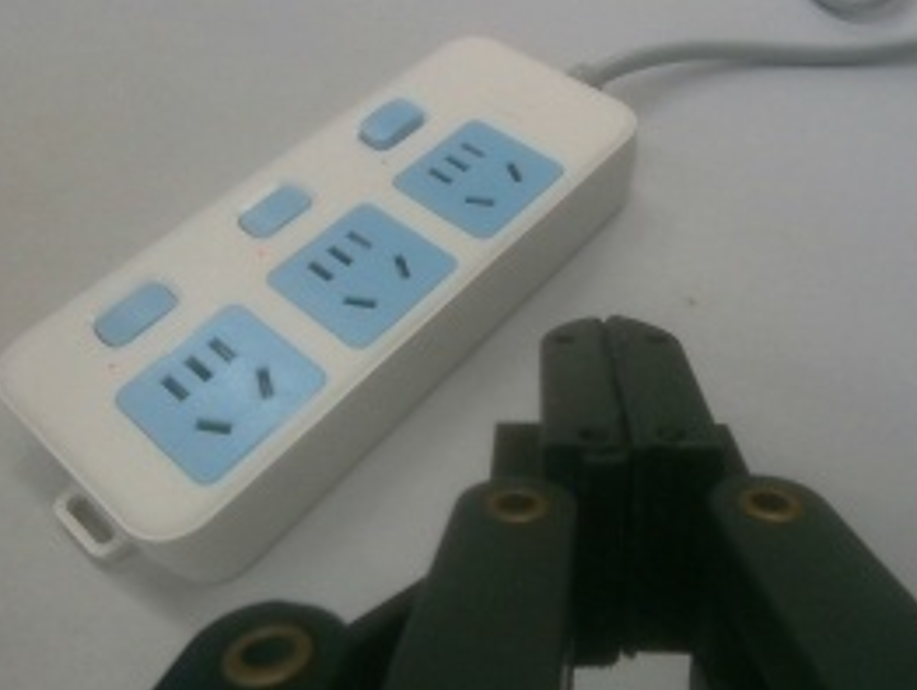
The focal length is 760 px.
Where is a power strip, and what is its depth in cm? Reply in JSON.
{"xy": [208, 387], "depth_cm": 16.4}
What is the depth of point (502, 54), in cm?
23.4
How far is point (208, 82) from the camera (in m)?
0.272
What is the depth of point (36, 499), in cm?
18.0
